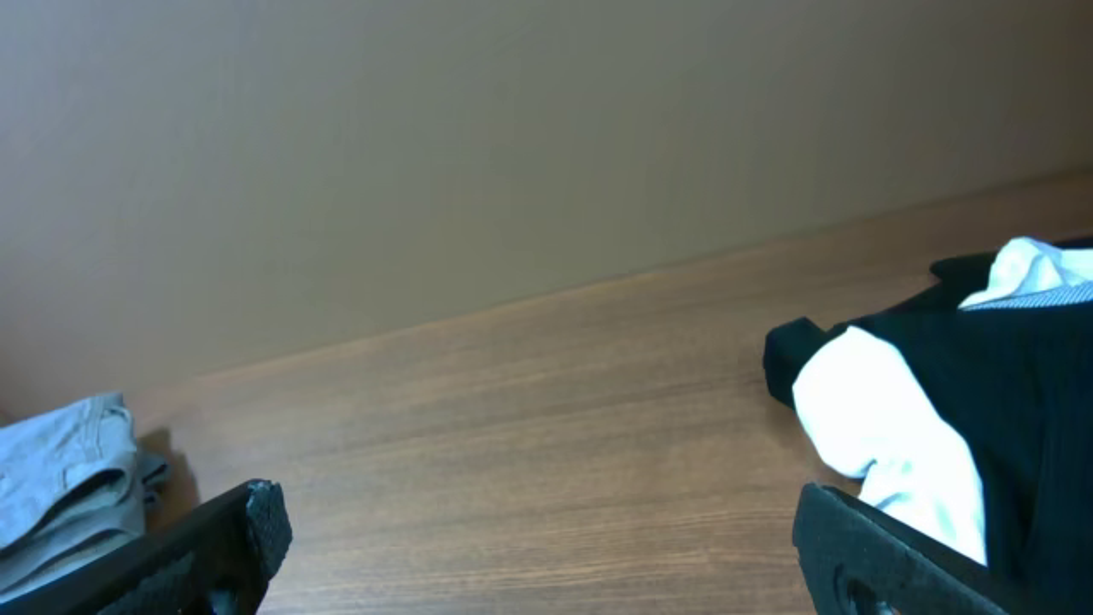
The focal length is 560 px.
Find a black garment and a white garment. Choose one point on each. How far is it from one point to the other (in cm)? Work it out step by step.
Black garment: at (999, 361), depth: about 31.1 cm
White garment: at (882, 436), depth: about 27.7 cm
Gap in the image plane: about 9.5 cm
Depth gap = 31.1 - 27.7 = 3.4 cm
Distance = sqrt(gap in the image plane^2 + depth gap^2) = sqrt(9.5^2 + 3.4^2) = 10.1 cm
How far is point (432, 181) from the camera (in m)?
0.594
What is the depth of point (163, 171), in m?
0.621
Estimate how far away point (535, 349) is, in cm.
54.0
